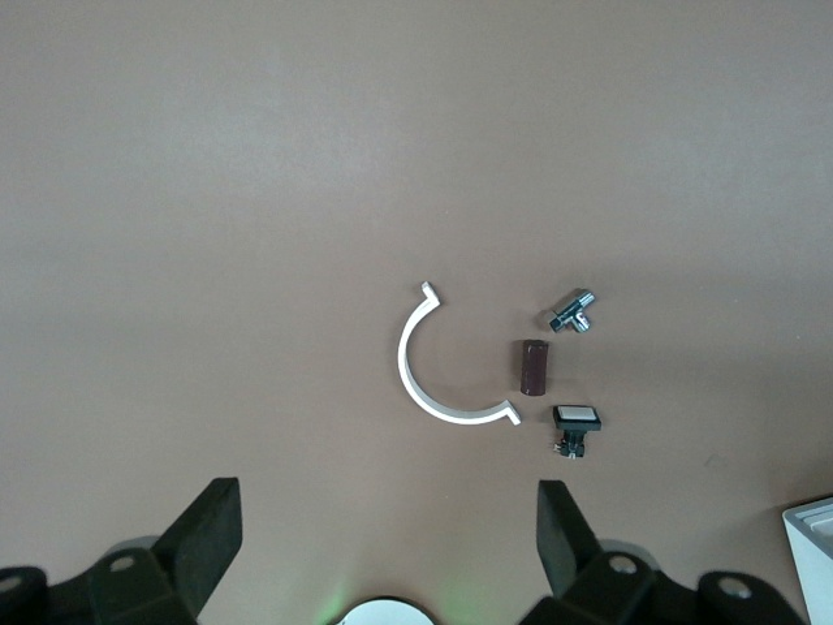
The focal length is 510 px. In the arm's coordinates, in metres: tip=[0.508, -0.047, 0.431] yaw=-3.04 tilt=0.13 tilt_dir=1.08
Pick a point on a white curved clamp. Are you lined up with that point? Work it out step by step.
White curved clamp: at (466, 417)
Where the gripper would land: (437, 302)
Offset right in the picture ~ 0.033 m
Offset up in the picture ~ -0.141 m
Picture right, in the arm's axes = (cos(yaw), sin(yaw)) = (cos(-3.04), sin(-3.04)) = (-0.995, -0.101)
Picture up, in the arm's axes = (-sin(yaw), cos(yaw)) = (0.101, -0.995)
Move = offset right * picture right + offset up * picture up = 0.033 * (-0.995, -0.101) + (-0.141) * (0.101, -0.995) = (-0.047, 0.137) m
Target = tip + move = (0.508, -0.047) + (-0.047, 0.137) = (0.461, 0.090) m
Length of the move = sqrt((-0.047)**2 + 0.137**2) = 0.145 m
Lined up (within 0.02 m)? 0.145 >= 0.02, so no
